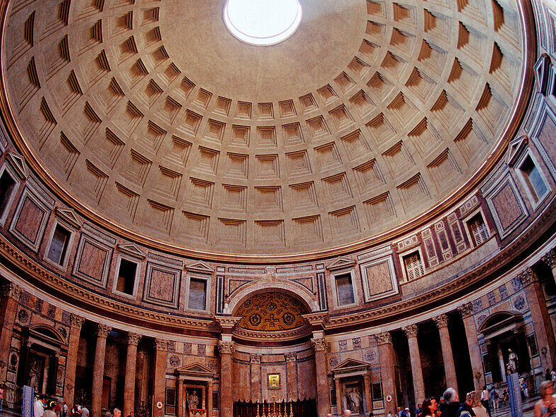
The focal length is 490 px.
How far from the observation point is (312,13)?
29551 mm

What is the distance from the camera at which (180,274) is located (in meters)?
30.9

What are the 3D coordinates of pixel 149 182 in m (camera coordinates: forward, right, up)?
(31.58, -8.29, 1.67)

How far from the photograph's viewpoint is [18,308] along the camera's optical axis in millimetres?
22165

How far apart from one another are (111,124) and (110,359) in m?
13.6

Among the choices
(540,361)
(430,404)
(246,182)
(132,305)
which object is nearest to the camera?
(430,404)

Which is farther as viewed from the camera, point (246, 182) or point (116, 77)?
point (246, 182)

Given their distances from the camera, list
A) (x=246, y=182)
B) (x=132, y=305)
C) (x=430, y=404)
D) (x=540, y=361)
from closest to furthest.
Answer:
(x=430, y=404), (x=540, y=361), (x=132, y=305), (x=246, y=182)

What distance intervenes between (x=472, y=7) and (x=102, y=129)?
69.4ft

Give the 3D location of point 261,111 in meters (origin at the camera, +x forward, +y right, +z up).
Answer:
(33.55, -1.14, 6.54)

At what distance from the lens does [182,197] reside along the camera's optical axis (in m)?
32.8

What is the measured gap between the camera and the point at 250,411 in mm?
28328

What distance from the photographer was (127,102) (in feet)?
97.9

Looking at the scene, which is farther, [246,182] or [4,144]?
[246,182]

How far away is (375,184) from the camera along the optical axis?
107 feet

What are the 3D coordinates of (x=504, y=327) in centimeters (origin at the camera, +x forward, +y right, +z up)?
(2348, 1065, -561)

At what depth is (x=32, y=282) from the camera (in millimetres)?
23241

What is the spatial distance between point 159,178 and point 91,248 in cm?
685

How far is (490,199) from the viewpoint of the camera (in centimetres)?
2610

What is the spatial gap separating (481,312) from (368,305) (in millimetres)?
6941

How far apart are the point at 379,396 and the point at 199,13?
79.2ft

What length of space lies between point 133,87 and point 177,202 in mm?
7795
